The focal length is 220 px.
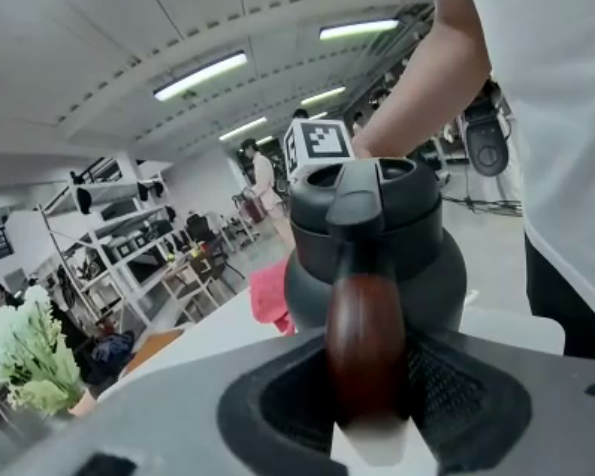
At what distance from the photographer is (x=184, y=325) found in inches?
81.50

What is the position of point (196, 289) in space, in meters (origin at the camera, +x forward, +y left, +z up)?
(2.452, 1.085, -0.549)

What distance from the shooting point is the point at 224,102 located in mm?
4188

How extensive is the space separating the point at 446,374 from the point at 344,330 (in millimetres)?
41

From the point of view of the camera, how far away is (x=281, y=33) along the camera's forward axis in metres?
2.528

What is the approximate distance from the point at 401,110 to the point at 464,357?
28.6 centimetres

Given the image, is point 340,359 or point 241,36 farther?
point 241,36

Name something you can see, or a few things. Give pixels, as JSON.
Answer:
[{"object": "kettle", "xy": [375, 231]}]

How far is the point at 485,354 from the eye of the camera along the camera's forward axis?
0.058 meters

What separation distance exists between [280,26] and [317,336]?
353.0cm

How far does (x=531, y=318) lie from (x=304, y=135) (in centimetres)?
33.7

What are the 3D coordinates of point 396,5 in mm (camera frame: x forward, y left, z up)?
(2122, -1206, 3493)

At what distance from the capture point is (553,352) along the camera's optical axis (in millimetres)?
114

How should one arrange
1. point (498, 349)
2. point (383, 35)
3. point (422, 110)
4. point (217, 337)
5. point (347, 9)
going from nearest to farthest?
point (498, 349) < point (422, 110) < point (217, 337) < point (347, 9) < point (383, 35)

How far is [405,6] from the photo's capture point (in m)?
2.150

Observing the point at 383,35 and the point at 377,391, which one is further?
the point at 383,35

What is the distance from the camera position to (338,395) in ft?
0.259

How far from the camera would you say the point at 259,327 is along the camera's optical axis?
0.475 meters
